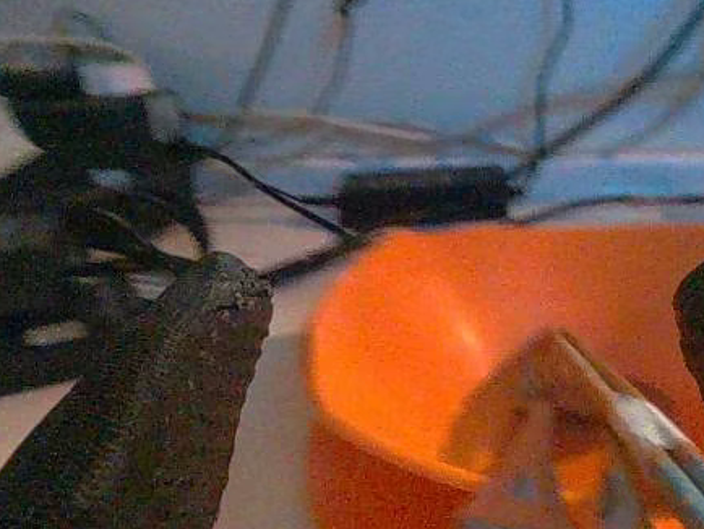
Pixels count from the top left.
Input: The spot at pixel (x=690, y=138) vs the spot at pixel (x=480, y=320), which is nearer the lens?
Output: spot at pixel (x=480, y=320)
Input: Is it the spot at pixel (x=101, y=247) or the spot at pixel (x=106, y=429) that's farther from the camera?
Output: spot at pixel (x=101, y=247)
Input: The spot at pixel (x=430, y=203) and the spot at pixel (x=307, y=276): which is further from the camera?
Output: spot at pixel (x=430, y=203)
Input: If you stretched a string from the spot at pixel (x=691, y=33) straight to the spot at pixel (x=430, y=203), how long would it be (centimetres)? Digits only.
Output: 22.6
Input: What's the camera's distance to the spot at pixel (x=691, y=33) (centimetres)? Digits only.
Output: 44.5
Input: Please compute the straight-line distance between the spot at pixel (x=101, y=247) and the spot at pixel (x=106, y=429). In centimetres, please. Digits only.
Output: 41.7
